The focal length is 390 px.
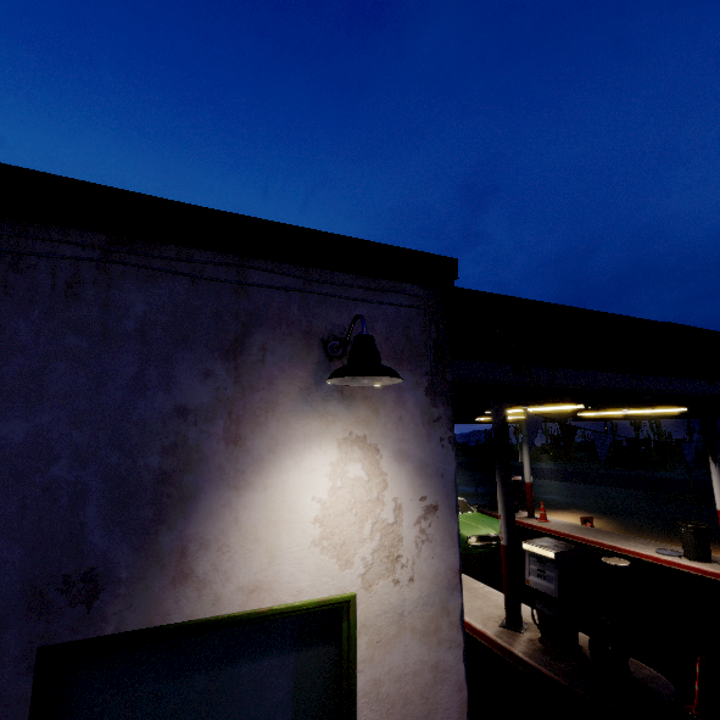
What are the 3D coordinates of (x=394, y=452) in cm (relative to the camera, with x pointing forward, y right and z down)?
(290, 25, 69)

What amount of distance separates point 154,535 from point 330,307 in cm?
183

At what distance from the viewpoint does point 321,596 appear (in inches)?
98.7

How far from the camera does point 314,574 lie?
8.25ft

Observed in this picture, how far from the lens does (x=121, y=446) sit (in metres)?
2.19

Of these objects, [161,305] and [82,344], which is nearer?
[82,344]

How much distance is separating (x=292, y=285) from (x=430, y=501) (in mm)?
1909

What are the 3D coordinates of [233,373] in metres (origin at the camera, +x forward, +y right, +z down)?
(2.52, -0.83, 0.09)

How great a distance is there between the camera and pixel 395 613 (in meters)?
2.70

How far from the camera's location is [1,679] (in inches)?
71.5

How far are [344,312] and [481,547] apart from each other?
10251mm

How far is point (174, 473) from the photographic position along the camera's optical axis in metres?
2.28

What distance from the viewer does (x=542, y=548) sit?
251 inches

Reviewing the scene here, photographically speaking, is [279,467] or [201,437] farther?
[279,467]

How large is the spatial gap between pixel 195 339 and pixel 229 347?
0.21 metres

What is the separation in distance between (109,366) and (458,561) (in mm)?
2775

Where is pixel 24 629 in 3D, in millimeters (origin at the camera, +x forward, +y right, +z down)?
(1884, -1681, 1350)

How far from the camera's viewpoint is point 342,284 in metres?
2.94

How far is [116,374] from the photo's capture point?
2.24 meters

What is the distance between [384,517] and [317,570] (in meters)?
0.58
